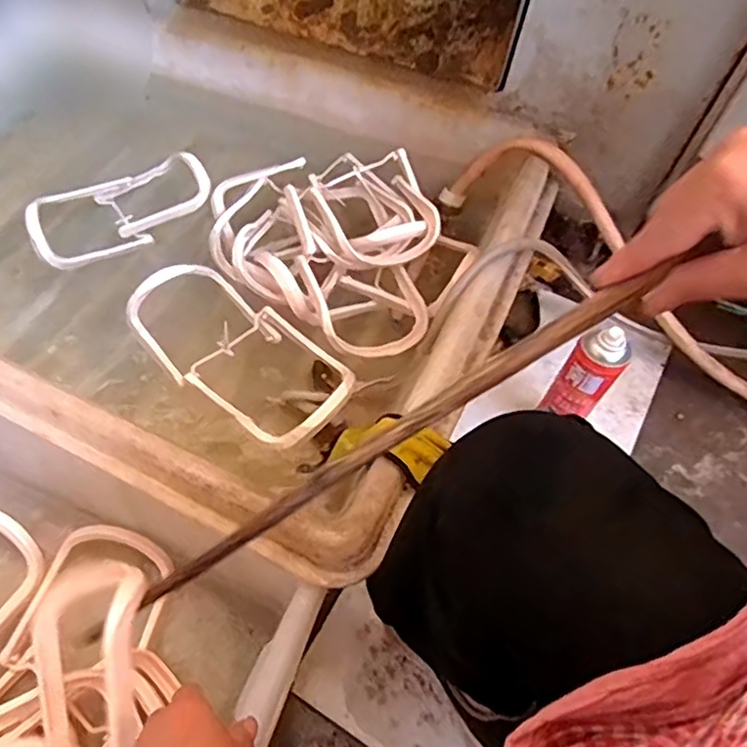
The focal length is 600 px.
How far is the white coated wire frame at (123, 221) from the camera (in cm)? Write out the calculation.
Edge pixels: (29, 241), (211, 182)
Actual size ≈ 31.0 cm
Size in the image = √((211 - 29)² + (241 - 182)²) = 191 px
Distance = focal length · actual size / size in the image = 600 · 31.0 / 191 = 97.4 cm
